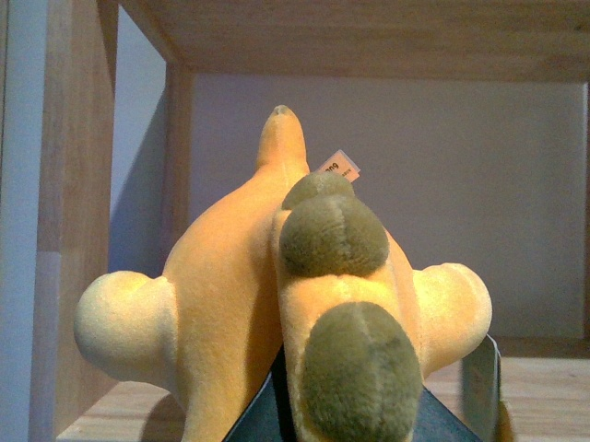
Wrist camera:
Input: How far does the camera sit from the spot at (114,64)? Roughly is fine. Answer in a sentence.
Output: It's about 30 cm away.
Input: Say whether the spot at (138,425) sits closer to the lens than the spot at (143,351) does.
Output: no
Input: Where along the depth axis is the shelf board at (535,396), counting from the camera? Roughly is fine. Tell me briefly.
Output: Roughly 35 cm from the viewpoint.
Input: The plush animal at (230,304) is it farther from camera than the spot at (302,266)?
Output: yes
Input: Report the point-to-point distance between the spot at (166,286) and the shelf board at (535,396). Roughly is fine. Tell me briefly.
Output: Around 38 cm, point to point.
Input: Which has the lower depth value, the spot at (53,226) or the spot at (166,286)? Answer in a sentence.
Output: Pretty sure it's the spot at (166,286).
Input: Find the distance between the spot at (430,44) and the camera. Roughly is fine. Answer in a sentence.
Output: I'd estimate 44 cm.
